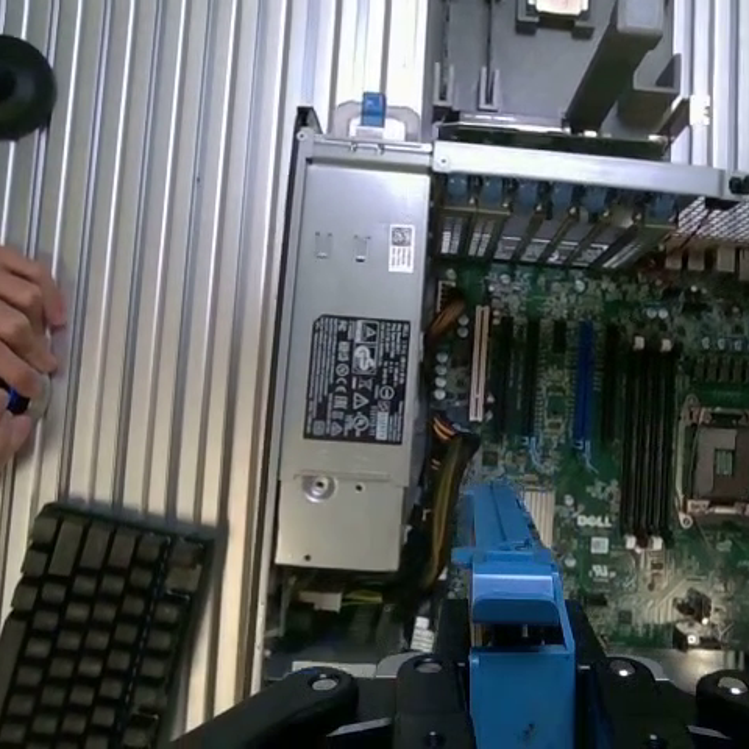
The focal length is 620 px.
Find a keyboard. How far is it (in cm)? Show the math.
Pixel: (99, 623)
Opposite edges: (7, 614), (177, 663)
Size in pixels = sqrt((177 - 7)**2 + (663 - 614)**2) = 177 px
Physical size ~ 12.2 cm
Depth = focal length * physical size / size in pixels = 620 * 12.2 / 177 = 42.7 cm
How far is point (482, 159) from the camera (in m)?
0.323
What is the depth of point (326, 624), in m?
0.365
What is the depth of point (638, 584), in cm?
46.4
